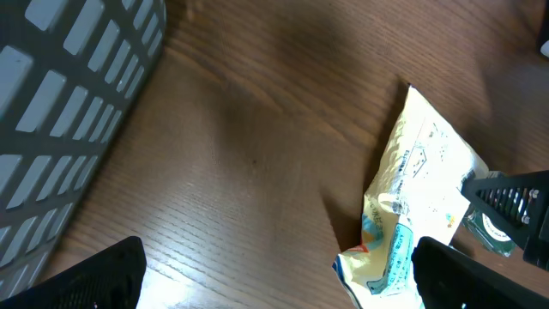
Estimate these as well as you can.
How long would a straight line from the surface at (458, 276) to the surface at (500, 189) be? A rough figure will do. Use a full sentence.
The direct distance between the surface at (458, 276) and the surface at (500, 189) works out to 22 cm.
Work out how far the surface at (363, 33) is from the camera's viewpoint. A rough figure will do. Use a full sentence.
The distance from the camera to the surface at (363, 33) comes out to 29 cm.
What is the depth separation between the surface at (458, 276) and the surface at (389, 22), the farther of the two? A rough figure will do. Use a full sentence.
Depth-wise, the surface at (389, 22) exceeds the surface at (458, 276) by 23 cm.
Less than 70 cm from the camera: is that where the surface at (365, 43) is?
yes
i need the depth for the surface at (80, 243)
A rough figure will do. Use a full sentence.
From the look of it, the surface at (80, 243) is 24 cm from the camera.
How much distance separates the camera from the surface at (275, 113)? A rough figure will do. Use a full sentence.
From the lens, the surface at (275, 113) is about 27 cm away.
